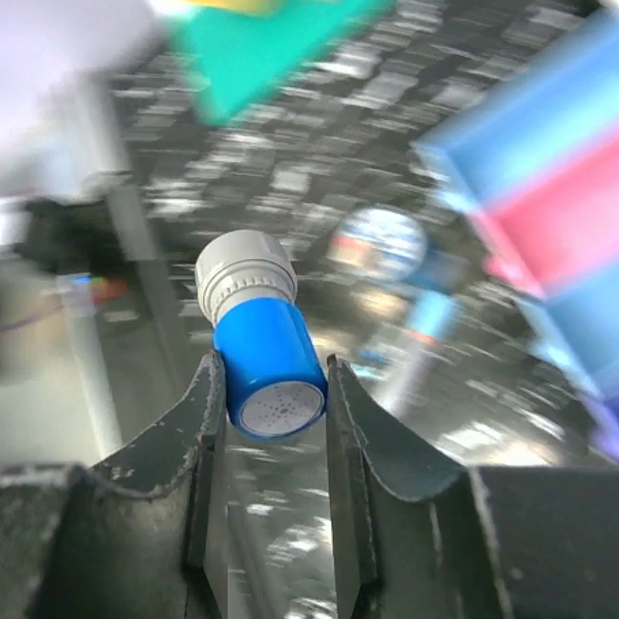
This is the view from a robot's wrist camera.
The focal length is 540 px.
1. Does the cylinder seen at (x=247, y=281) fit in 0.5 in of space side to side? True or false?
false
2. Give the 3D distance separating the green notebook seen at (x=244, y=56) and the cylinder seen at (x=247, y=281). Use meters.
0.546
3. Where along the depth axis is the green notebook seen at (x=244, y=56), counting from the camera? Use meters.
0.626
